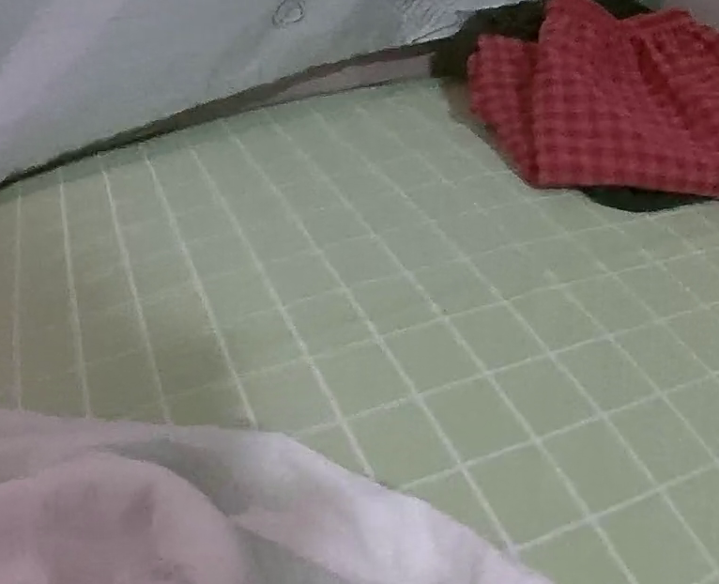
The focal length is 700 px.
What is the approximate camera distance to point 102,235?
47.8 cm

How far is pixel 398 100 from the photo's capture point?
63.3 centimetres

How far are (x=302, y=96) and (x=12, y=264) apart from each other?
31.1 centimetres

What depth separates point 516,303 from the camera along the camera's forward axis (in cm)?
38.3

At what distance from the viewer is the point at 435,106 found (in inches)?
24.31

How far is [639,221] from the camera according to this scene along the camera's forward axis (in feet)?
1.49

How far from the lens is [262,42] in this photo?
574 millimetres

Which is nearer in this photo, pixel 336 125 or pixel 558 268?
pixel 558 268

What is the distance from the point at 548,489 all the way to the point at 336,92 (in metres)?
0.47

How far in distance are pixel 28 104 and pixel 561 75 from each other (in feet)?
1.31

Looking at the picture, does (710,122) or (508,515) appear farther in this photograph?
(710,122)

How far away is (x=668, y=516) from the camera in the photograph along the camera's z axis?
26.6 centimetres

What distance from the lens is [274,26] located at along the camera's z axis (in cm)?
57.2

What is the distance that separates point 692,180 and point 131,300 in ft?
1.27

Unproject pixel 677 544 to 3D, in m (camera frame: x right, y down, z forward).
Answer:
(0.134, 0.095, 0.255)

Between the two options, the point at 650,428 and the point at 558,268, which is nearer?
the point at 650,428

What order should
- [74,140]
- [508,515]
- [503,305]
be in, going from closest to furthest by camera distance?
[508,515]
[503,305]
[74,140]

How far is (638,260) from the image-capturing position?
415 millimetres

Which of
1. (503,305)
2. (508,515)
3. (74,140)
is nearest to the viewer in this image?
(508,515)

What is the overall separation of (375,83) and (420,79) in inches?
1.78

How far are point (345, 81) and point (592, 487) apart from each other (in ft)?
1.56

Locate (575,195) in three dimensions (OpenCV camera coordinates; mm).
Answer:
(152, -72, 479)

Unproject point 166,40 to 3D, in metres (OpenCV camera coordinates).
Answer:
(-0.147, -0.209, 0.531)
